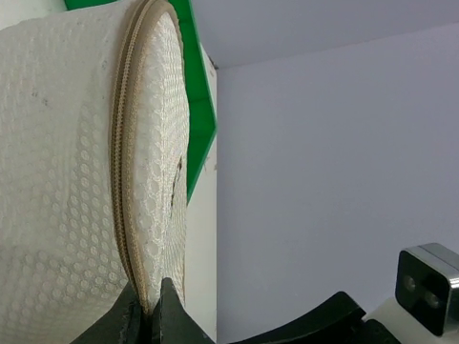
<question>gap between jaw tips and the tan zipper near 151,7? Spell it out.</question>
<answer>Ten centimetres</answer>
